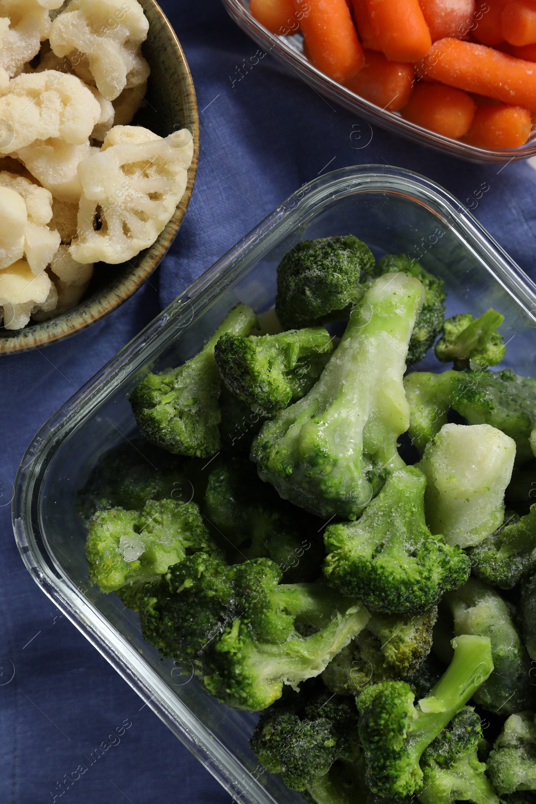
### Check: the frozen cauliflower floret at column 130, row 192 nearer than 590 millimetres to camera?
Yes

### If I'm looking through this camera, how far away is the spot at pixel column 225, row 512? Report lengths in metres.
0.268 metres

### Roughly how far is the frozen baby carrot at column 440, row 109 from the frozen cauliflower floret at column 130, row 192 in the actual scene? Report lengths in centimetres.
11.9 centimetres

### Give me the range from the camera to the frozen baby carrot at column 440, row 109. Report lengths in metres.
0.317 metres

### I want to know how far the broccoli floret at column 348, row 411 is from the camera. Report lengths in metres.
0.257 metres

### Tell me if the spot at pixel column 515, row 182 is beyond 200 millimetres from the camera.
Yes

